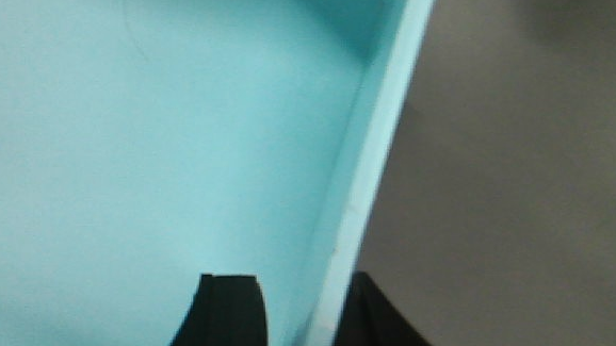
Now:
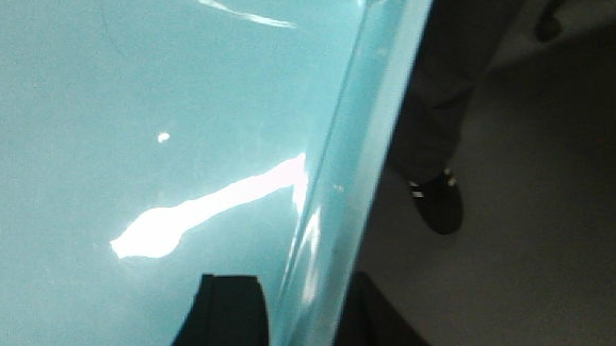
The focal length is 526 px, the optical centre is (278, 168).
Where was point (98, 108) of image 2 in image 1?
[114, 88]
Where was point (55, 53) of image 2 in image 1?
[76, 39]
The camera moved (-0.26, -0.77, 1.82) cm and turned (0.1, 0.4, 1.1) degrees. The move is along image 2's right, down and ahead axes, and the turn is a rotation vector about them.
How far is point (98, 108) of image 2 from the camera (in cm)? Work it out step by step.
Same point in image 1: (114, 88)
Lens distortion: small
With the camera's turn undone = (114, 88) rotated by (-0.1, -0.4, -1.1) degrees = (109, 92)
Shift in y = 92 − 108 = -16 px
Pixels from centre = 92 − 168 = -76 px
Depth = (focal length × move down − pixels from centre × move ahead) ÷ shift = (526 × (-0.77) − (-76) × 1.82) ÷ (-16) = (-405.02 − (-138.32)) ÷ (-16) = -266.7 ÷ (-16) = 16.7 cm
